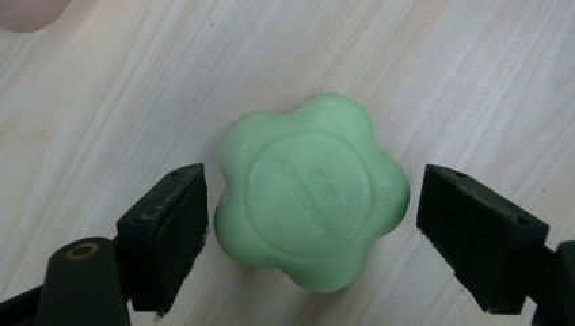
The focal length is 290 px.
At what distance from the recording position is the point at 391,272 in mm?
123

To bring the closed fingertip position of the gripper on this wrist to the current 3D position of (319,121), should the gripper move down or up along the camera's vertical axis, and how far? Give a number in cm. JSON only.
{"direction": "up", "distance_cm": 1.9}

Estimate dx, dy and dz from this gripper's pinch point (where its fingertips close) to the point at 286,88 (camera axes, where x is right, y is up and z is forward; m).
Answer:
(-0.010, 0.038, 0.011)

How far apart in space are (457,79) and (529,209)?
62mm

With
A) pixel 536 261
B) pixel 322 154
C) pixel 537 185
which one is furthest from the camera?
pixel 537 185

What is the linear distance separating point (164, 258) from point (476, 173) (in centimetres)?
12.2

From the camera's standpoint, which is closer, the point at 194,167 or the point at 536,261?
the point at 536,261

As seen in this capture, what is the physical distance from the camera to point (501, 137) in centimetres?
12.1

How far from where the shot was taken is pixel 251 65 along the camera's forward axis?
0.406 feet

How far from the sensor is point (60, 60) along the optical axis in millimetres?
126

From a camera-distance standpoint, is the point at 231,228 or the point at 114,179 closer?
the point at 231,228

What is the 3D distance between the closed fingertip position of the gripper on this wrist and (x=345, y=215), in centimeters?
2.8

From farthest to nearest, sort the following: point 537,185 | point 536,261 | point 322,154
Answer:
point 537,185, point 322,154, point 536,261

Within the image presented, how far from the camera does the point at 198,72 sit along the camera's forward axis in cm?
12.4

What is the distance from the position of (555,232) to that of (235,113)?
0.467 feet

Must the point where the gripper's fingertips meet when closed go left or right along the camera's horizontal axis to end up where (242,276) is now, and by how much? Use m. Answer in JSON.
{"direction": "left", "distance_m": 0.029}

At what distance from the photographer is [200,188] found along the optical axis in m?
0.09

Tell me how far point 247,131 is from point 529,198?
0.393ft

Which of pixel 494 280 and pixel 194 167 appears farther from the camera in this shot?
pixel 194 167

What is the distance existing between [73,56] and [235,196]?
10.2 centimetres

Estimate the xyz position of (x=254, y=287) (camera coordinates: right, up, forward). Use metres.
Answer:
(-0.013, -0.053, 0.124)

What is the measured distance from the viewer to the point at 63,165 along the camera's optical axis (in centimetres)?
12.6

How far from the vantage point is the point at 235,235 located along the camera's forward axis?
3.53 inches

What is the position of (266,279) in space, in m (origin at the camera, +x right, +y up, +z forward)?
(-0.008, -0.049, 0.124)

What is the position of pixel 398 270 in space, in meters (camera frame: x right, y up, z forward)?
(0.047, -0.045, 0.122)

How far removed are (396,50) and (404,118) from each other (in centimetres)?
2.9

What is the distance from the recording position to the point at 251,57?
0.12 meters
